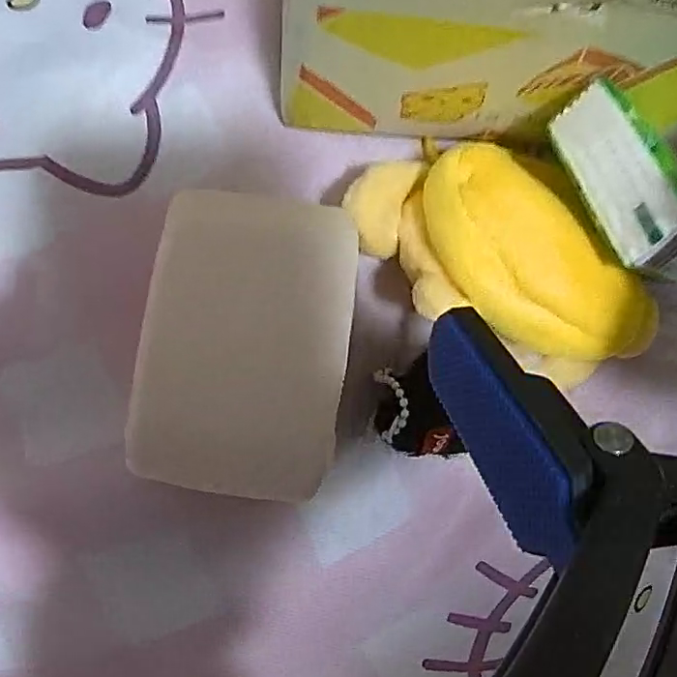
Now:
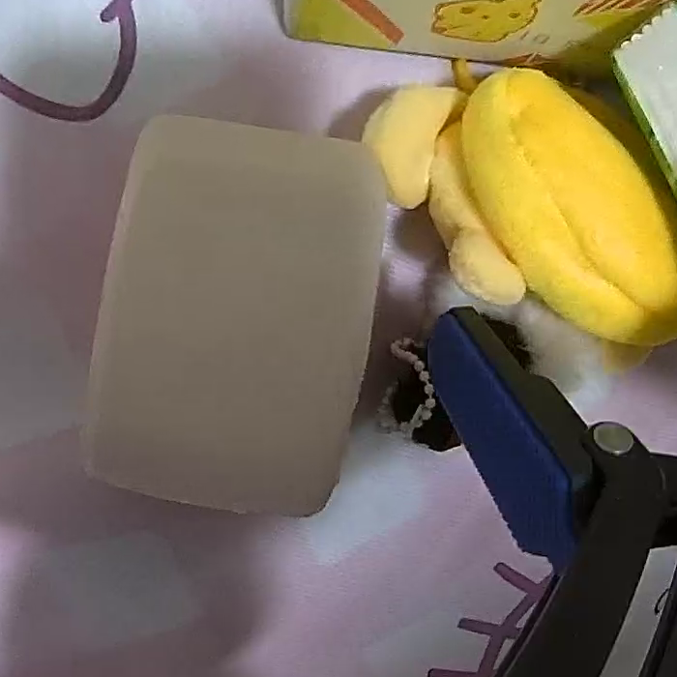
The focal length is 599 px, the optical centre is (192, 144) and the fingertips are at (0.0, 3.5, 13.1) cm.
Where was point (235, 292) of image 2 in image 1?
[246, 321]
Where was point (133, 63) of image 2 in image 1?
[159, 148]
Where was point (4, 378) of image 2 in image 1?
[58, 403]
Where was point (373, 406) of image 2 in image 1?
[359, 425]
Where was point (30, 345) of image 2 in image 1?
[77, 376]
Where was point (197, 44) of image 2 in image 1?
[212, 133]
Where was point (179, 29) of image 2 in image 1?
[196, 120]
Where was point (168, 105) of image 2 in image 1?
[190, 182]
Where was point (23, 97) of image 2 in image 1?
[68, 176]
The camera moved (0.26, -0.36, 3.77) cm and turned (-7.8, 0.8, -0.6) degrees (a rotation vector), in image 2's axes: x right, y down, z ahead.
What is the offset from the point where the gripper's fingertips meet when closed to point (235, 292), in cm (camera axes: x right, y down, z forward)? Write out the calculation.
In image 1: (246, 321)
Lens distortion: small
Corrected for the turn = (246, 321) rotated by (7.8, -0.8, 0.6) degrees = (235, 236)
Disparity in y = 236 - 292 = -56 px
Pixels from centre = 236 - 144 = 92 px
Depth = (focal length * move down - pixels from centre * move ahead) / disparity = (599 * (-0.36) - 92 * 3.77) / (-56) = (-215.64 - 346.84) / (-56) = -562.48 / (-56) = 10.0 cm
Right of the camera = (x - centre x) * depth / focal length = (235 - 192) * 10.0 / 599 = 0.7 cm
Down from the camera = (y - centre y) * depth / focal length = (292 - 144) * 10.0 / 599 = 2.5 cm
Offset = (right, down, depth) - fingertips = (0.7, 2.5, 10.0) - (0.0, 3.5, 13.1) = (0.7, -1.0, -3.1) cm
Would closing now pinch that exact spot? maybe
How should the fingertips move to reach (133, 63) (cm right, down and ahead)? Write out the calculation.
In image 1: (159, 148)
Lens distortion: small
Corrected for the turn = (159, 148) rotated by (7.8, -0.8, 0.6) degrees = (151, 66)
Disparity in x = 151 - 133 = 18 px
Pixels from centre = 151 - 192 = -41 px
Depth = (focal length * move right - pixels from centre * move ahead) / disparity = (599 * 0.26 - (-41) * 3.77) / 18 = (155.74 - (-154.57)) / 18 = 310.31 / 18 = 17.2 cm
Right of the camera = (x - centre x) * depth / focal length = (133 - 192) * 17.2 / 599 = -1.7 cm
Down from the camera = (y - centre y) * depth / focal length = (63 - 144) * 17.2 / 599 = -2.3 cm
Offset = (right, down, depth) - fingertips = (-1.7, -2.3, 17.2) - (0.0, 3.5, 13.1) = (-1.7, -5.8, 4.1) cm
Would closing now pinch that exact spot? no
